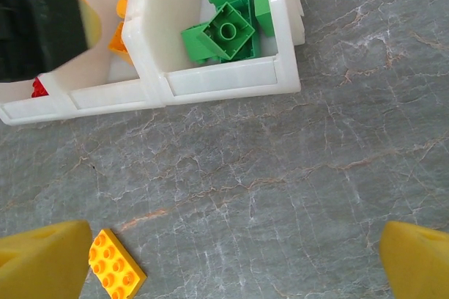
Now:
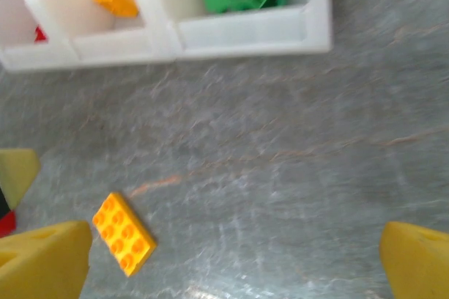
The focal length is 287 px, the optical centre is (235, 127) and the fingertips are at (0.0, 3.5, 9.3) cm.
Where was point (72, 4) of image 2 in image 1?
[71, 63]
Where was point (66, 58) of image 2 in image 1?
[64, 108]
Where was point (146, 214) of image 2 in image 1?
[137, 246]
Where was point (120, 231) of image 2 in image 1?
[111, 265]
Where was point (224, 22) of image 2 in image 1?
[208, 71]
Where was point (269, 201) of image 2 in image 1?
[249, 225]
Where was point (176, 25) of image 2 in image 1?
[166, 75]
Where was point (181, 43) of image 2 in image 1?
[171, 91]
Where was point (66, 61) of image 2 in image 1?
[64, 112]
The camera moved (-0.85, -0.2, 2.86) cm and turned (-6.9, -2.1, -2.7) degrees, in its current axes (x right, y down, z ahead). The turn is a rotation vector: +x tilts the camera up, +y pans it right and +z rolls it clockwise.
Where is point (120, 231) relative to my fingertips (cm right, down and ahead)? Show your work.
Match in image 1: (111, 265)
Lens distortion: small
Corrected for the turn = (111, 265) rotated by (6.9, 2.1, 2.7) degrees = (124, 218)
Disparity in y = 218 - 231 = -13 px
Pixels from centre = 218 - 127 = 91 px
Depth = (focal length · move down - pixels from centre · move ahead) / disparity = (287 · (-0.2) - 91 · 2.86) / (-13) = (-57.4 - 260.26) / (-13) = -317.66 / (-13) = 24.4 cm
Right of the camera = (x - centre x) · depth / focal length = (120 - 235) · 24.4 / 287 = -9.8 cm
Down from the camera = (y - centre y) · depth / focal length = (231 - 127) · 24.4 / 287 = 8.8 cm
Offset = (right, down, depth) - fingertips = (-9.8, 8.8, 24.4) - (0.0, 3.5, 9.3) = (-9.8, 5.3, 15.1) cm
Between the fingers? no
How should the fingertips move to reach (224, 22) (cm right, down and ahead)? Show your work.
Match in image 1: (208, 71)
Lens distortion: small
Corrected for the turn = (208, 71) rotated by (6.9, 2.1, 2.7) degrees = (221, 33)
Disparity in y = 33 - 22 = 11 px
Pixels from centre = 33 - 127 = -94 px
Depth = (focal length · move down - pixels from centre · move ahead) / disparity = (287 · (-0.2) - (-94) · 2.86) / 11 = (-57.4 - (-268.84)) / 11 = 211.44 / 11 = 19.2 cm
Right of the camera = (x - centre x) · depth / focal length = (224 - 235) · 19.2 / 287 = -0.7 cm
Down from the camera = (y - centre y) · depth / focal length = (22 - 127) · 19.2 / 287 = -7.0 cm
Offset = (right, down, depth) - fingertips = (-0.7, -7.0, 19.2) - (0.0, 3.5, 9.3) = (-0.7, -10.5, 9.9) cm
Between the fingers? no
